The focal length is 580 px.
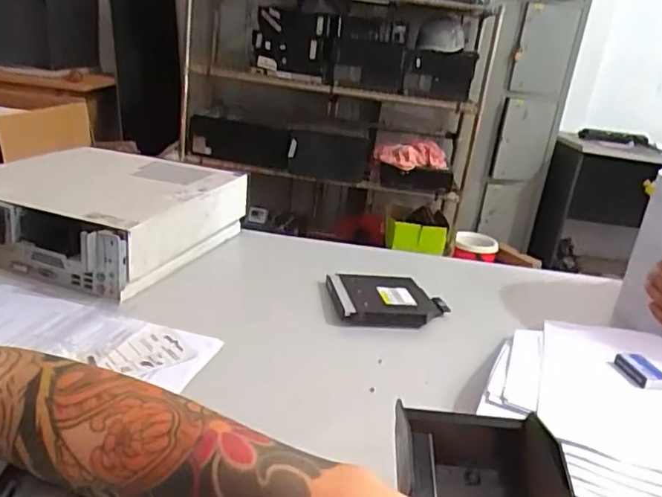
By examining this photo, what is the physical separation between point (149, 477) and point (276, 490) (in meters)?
0.067

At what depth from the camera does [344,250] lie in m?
1.062

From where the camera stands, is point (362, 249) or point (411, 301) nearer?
point (411, 301)

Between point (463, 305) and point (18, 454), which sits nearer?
point (18, 454)

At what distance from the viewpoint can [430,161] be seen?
2922 millimetres

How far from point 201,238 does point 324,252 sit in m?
0.251

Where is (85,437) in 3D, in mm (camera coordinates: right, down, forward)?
(-128, 98, 298)

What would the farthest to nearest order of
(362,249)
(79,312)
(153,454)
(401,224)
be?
(401,224) > (362,249) > (79,312) > (153,454)

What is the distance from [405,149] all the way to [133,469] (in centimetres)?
270.6

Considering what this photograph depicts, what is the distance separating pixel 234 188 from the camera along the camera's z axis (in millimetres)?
974

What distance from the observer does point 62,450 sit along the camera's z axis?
297 millimetres

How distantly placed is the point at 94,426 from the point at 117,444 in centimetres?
1.7

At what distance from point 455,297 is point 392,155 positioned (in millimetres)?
2078

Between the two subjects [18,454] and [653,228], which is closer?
[18,454]

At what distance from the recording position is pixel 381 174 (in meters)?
2.920

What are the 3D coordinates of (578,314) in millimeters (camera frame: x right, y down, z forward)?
(403, 107, 954)

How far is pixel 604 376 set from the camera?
69.4cm

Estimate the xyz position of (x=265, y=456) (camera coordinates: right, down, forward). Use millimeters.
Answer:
(-32, 102, 285)

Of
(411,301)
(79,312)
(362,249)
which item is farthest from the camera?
(362,249)

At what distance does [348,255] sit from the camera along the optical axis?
1043 mm

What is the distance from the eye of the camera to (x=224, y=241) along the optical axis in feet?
3.165

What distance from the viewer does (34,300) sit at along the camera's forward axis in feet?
2.401

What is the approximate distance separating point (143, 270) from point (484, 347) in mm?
477
